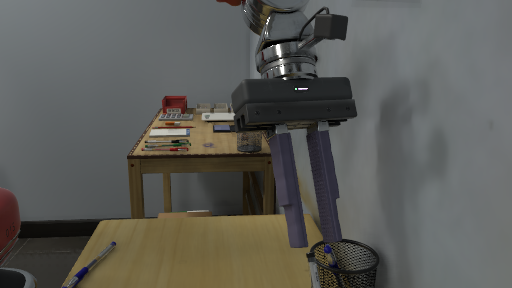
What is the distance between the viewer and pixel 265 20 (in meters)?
0.481

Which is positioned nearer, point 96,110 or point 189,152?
point 189,152

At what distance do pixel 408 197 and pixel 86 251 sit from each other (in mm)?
557

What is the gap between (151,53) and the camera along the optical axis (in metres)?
2.263

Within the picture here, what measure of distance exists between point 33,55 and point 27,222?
0.933 meters

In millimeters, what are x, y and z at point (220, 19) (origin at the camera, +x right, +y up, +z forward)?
(-189, 661, 2258)

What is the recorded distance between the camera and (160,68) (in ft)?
7.500

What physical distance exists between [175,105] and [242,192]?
0.670 m

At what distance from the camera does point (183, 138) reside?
1556mm

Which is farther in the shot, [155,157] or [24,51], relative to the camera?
[24,51]

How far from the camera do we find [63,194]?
7.857ft

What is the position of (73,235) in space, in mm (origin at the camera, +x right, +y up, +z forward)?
(-1049, -526, 2444)

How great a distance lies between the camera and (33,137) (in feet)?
7.553

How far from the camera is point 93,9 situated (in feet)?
7.154

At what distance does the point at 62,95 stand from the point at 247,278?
1.950 metres

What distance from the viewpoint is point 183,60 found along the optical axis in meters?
2.289

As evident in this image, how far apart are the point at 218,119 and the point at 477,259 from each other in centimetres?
153.3

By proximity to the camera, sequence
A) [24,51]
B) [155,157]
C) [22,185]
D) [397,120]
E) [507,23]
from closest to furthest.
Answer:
[507,23] → [397,120] → [155,157] → [24,51] → [22,185]

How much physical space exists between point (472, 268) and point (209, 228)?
1.838 feet

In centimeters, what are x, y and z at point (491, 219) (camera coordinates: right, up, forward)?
(18.6, -6.0, 33.7)

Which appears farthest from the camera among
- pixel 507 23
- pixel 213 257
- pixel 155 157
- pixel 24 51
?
pixel 24 51

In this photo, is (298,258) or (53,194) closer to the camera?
(298,258)

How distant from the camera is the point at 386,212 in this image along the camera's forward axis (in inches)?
21.20
